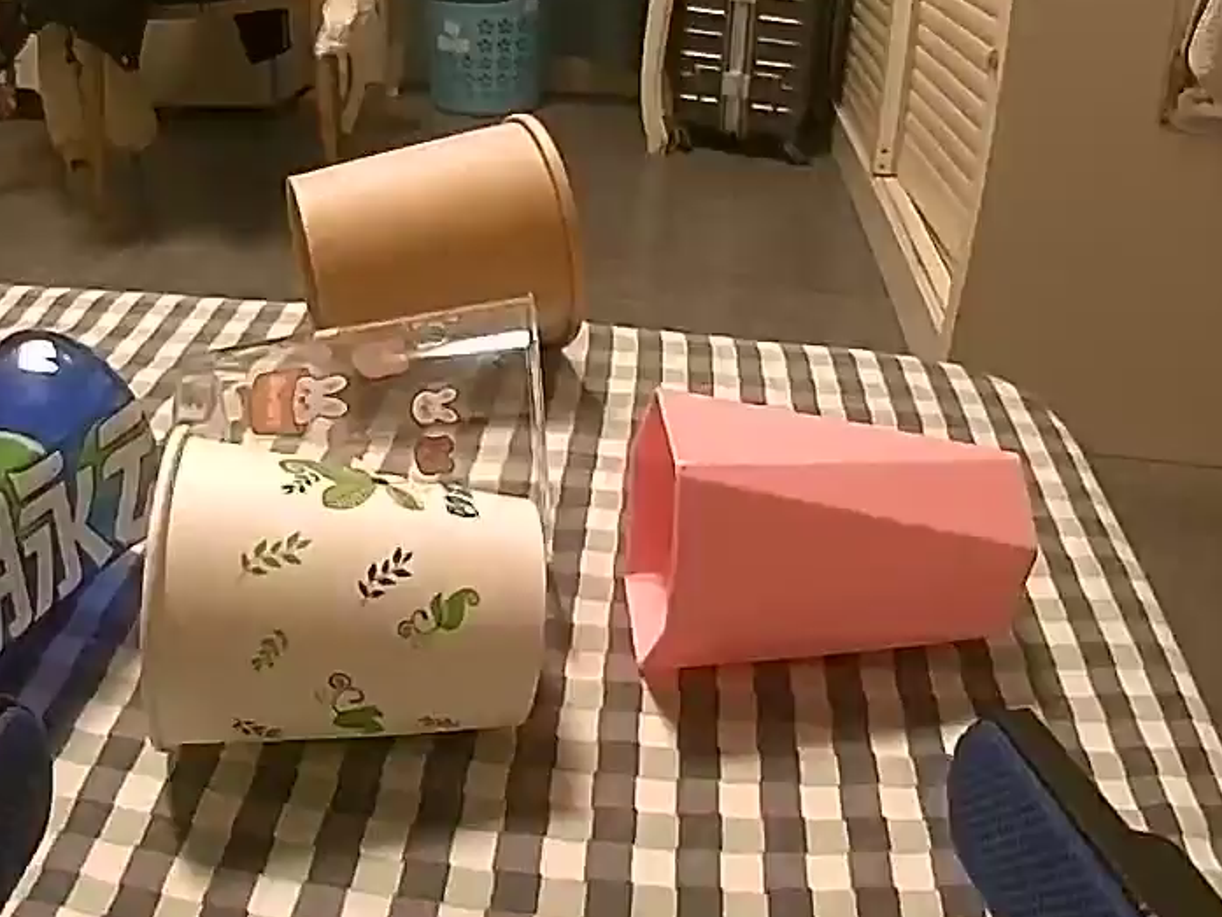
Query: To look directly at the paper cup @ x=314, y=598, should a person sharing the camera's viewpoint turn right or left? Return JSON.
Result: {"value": "left"}
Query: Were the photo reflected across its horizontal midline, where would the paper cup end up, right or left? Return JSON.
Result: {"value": "left"}
